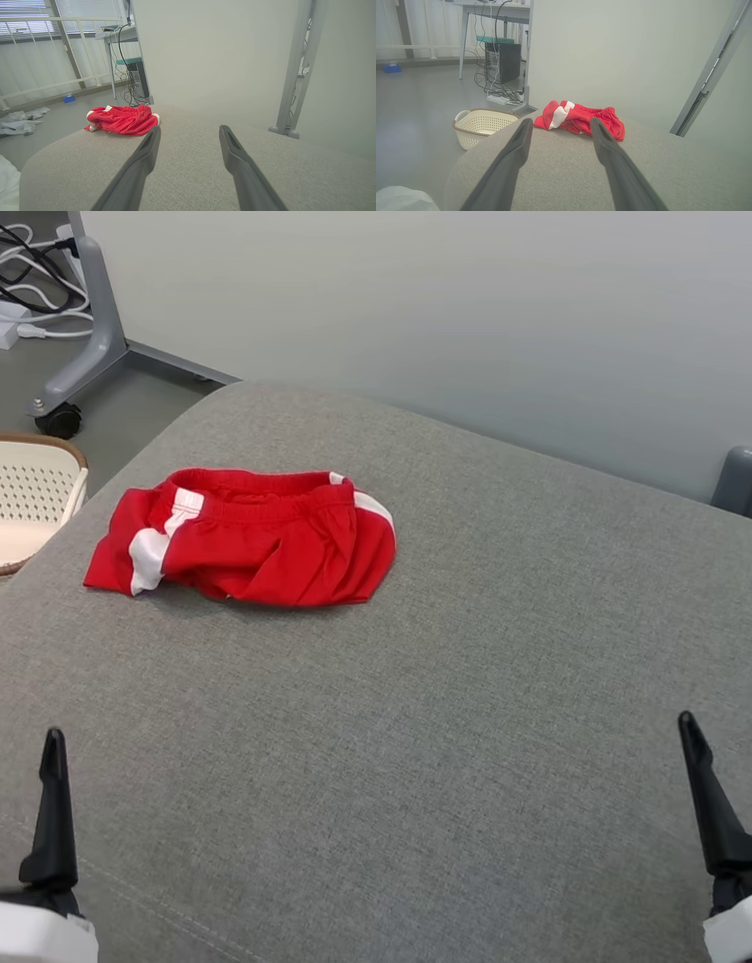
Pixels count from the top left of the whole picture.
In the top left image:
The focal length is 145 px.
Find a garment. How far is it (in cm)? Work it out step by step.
Location: (123, 120)
Opposite edges: (87, 120), (160, 120)
Apparent span = 160 - 87 = 73 px
Real span ≈ 20.0 cm
Distance from the camera = focal length × real span / apparent span = 145 × 20.0 / 73 = 39.7 cm
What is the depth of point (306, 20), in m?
0.444
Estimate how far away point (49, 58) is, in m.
1.664
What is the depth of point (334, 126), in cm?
47.1
